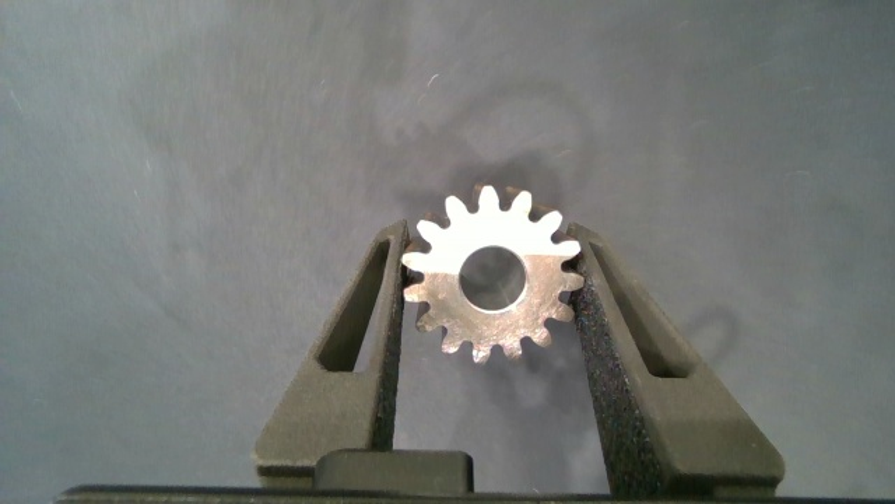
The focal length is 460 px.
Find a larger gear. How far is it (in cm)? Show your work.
Location: (490, 228)
Opposite edges: (485, 188), (498, 344)
Size in the image = √((498 − 485)² + (344 − 188)²) = 157 px
Real size ≈ 3.7 cm
Distance = focal length × real size ÷ size in the image = 460 × 3.7 ÷ 157 = 10.8 cm
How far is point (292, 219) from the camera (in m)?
0.183
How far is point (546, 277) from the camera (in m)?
0.105
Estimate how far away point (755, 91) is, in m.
0.173
